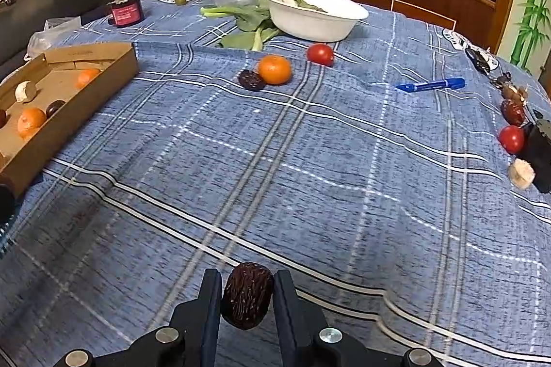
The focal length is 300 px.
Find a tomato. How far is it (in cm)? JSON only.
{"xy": [319, 54], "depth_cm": 29.9}
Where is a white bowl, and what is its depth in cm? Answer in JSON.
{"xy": [314, 11], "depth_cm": 29.3}
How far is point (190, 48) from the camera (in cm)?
32.4
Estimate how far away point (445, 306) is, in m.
0.145
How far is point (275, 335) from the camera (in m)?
0.146
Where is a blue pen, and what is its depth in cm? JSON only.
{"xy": [432, 85], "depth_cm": 28.5}
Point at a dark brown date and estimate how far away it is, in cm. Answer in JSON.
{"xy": [247, 295], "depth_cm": 11.1}
